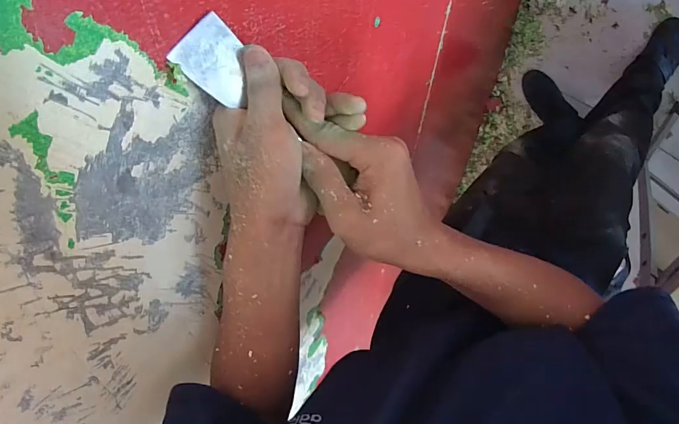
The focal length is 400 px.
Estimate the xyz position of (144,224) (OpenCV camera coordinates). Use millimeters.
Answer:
(-134, 5, 255)

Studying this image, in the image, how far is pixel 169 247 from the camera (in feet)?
0.938

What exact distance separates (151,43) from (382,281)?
84.0cm

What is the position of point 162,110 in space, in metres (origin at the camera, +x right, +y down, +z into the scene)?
(-0.110, -0.066, 0.229)

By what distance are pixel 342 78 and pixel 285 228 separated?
0.658 feet

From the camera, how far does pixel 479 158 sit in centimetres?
139.0

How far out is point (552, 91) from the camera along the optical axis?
1089 mm

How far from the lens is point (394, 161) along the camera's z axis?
249mm

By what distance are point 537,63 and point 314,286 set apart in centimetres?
99.7

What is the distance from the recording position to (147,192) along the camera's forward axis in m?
0.246

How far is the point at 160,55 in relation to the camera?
20.7cm

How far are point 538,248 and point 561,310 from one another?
0.575 ft

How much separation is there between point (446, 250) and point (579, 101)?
1076 millimetres

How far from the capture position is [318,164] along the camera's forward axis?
25.7 cm

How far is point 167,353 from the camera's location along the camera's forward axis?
1.082 ft

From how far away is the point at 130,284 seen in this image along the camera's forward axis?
10.23 inches

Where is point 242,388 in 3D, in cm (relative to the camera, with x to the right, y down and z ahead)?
(-8.9, 15.4, 32.5)

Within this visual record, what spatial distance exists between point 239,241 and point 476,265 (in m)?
0.171
